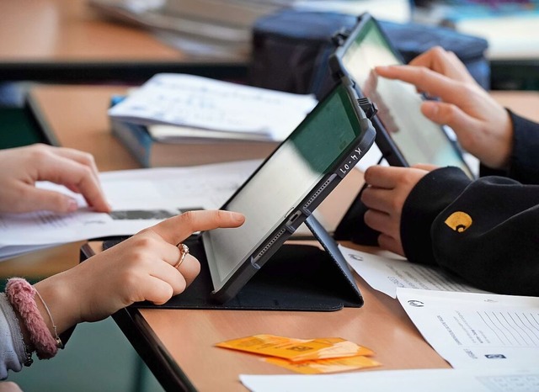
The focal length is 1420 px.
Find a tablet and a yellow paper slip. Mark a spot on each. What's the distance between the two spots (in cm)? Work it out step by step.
Tablet: at (288, 188), depth ≈ 112.0 cm
Yellow paper slip: at (296, 346), depth ≈ 102.4 cm
Difference in the image plane ≈ 11.6 cm
Depth difference = 112.0 - 102.4 = 9.6 cm
Total distance = √(difference in the image plane² + depth difference²) = √(11.6² + 9.6²) = 15.1 cm
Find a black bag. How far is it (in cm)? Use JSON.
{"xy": [312, 47], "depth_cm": 191.0}
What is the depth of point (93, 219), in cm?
131.1
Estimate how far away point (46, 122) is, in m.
1.644
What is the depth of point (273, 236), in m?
1.067
